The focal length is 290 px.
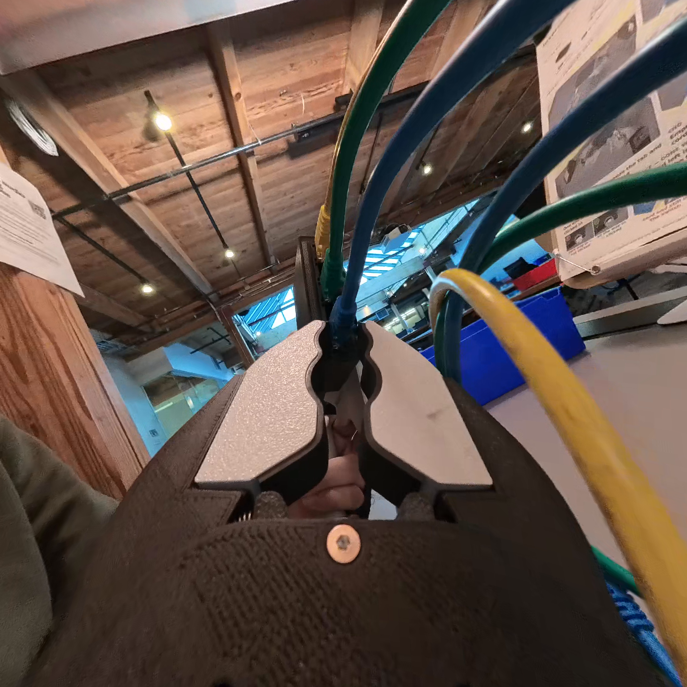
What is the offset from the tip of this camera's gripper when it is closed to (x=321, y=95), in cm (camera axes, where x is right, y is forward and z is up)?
(-23.2, 284.0, 255.7)

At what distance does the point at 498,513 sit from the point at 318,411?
4.7 cm

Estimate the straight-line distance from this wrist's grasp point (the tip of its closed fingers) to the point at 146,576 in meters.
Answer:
0.113

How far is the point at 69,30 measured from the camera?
43.33 inches

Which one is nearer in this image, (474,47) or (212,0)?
(474,47)

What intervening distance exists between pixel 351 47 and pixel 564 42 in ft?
10.338

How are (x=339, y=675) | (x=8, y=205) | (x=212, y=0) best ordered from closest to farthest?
(x=339, y=675), (x=8, y=205), (x=212, y=0)

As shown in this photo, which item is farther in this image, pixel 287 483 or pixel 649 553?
pixel 287 483

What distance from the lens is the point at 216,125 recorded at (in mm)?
2713

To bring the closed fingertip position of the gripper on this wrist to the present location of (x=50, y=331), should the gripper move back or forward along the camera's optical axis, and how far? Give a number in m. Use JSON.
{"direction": "forward", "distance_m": 0.567}

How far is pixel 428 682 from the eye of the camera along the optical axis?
3.7 cm

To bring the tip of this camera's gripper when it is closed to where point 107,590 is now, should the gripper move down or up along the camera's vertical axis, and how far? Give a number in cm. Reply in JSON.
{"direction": "down", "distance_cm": 4.9}

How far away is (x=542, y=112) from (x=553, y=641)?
2.232ft

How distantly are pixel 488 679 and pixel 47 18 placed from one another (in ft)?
6.607

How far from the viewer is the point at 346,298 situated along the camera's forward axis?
117 millimetres

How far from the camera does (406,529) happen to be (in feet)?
0.171

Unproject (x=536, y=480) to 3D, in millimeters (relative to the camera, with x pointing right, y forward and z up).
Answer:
(43, 64, -30)

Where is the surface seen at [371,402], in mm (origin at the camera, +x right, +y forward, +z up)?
(8, 84, -17)

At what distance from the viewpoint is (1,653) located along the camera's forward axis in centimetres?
18.9

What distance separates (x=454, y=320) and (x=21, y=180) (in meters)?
1.430

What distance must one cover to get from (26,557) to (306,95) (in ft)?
12.402

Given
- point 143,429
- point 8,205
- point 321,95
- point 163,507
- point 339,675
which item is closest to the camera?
point 339,675

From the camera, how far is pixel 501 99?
4.495 meters

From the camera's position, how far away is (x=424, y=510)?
5.8 cm

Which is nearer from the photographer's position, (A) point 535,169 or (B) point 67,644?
(B) point 67,644

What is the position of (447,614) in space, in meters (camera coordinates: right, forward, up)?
(0.015, 0.043, -0.040)

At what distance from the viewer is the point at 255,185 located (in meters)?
3.260
